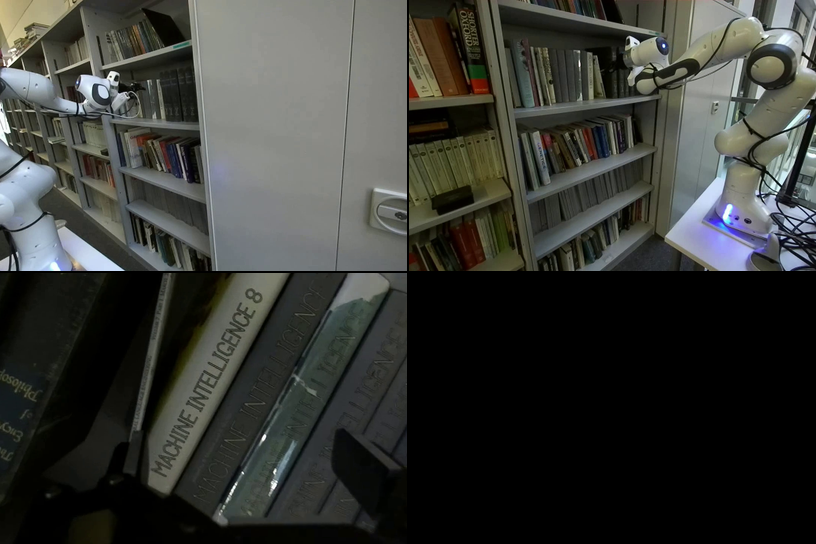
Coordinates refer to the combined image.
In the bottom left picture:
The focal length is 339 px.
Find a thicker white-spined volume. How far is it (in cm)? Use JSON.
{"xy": [229, 354], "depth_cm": 28.7}
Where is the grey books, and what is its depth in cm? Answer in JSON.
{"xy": [358, 383], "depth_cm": 29.1}
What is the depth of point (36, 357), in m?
0.204
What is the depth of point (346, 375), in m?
0.292
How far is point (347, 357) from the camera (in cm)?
28.9
